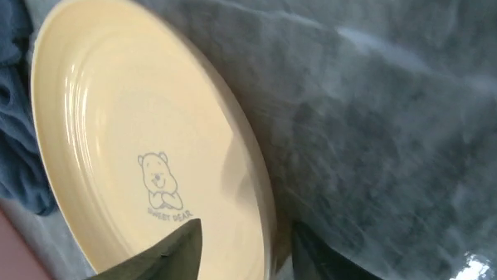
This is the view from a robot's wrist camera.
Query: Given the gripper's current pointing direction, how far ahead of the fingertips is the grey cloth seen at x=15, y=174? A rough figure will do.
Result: 4 inches
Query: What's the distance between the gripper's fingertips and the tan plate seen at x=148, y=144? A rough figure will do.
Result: 3 inches
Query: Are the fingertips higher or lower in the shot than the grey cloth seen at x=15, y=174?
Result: lower
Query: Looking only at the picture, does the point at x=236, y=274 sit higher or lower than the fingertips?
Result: lower
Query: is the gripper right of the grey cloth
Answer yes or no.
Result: yes
